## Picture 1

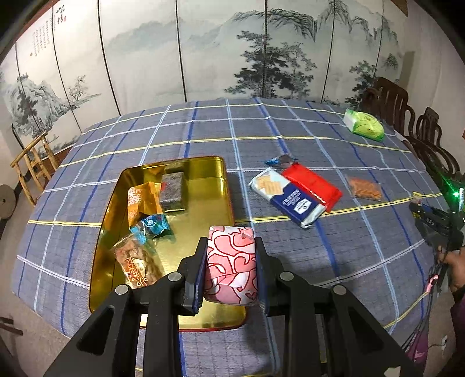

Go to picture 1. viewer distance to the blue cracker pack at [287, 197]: 10.3 in.
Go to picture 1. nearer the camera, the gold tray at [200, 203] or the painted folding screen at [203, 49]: The gold tray.
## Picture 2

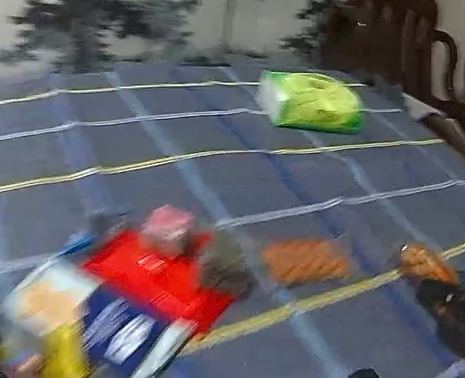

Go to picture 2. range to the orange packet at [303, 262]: 13.8 in.
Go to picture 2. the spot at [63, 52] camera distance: 41.8 in.
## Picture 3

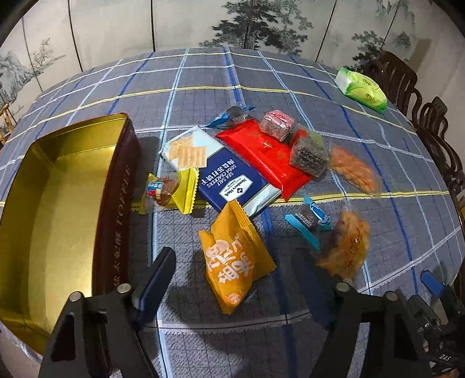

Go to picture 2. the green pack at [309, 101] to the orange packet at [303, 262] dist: 11.7 in.
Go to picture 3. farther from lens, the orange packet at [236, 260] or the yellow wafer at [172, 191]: The yellow wafer.
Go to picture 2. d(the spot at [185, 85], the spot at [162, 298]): 17.2 in.
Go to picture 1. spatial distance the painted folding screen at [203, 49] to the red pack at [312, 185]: 39.5 in.
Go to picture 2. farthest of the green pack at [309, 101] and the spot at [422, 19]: The spot at [422, 19].
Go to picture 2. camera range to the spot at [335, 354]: 11.7 in.
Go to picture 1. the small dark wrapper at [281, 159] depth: 12.5 in.
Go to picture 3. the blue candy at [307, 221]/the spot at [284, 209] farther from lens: The spot at [284, 209].
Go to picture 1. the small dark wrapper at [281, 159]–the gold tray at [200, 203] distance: 6.6 in.
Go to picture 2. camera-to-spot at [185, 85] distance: 25.9 in.
